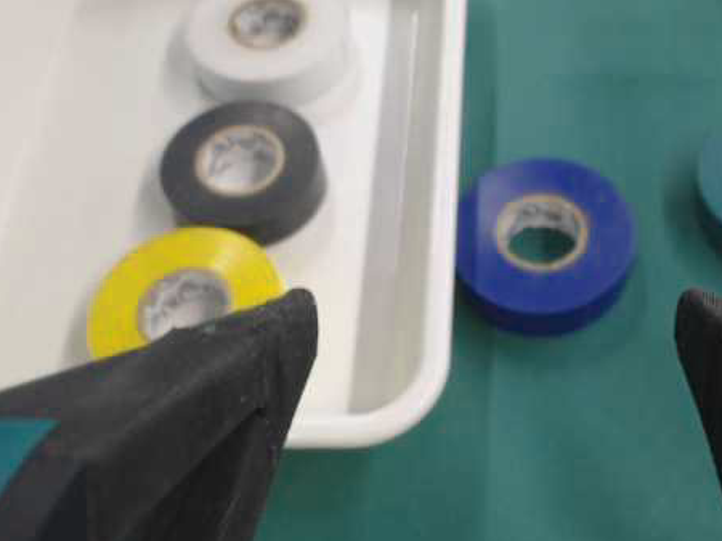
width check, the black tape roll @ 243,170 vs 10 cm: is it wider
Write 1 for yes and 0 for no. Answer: 0
